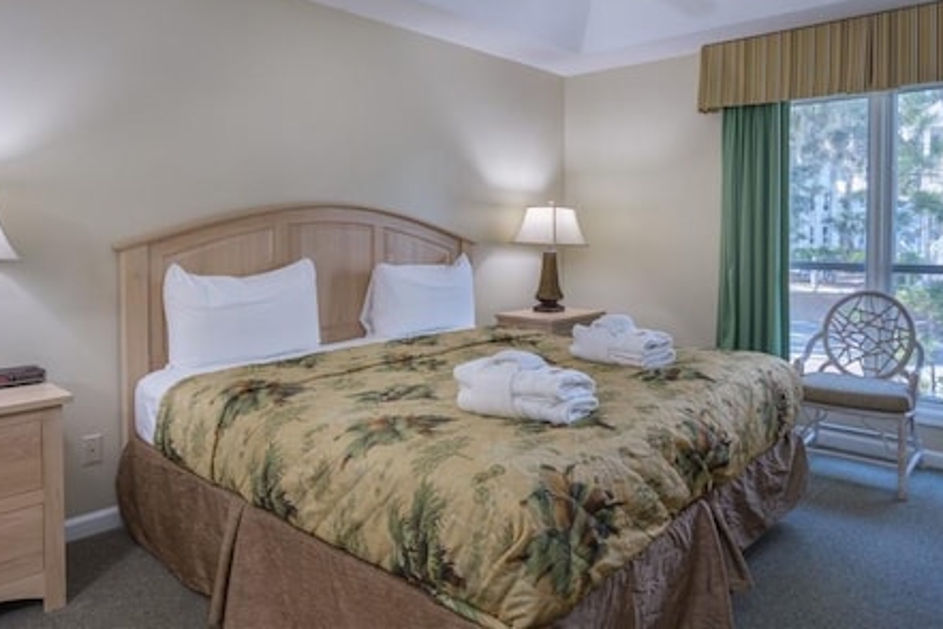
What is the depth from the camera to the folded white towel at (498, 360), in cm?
211.5
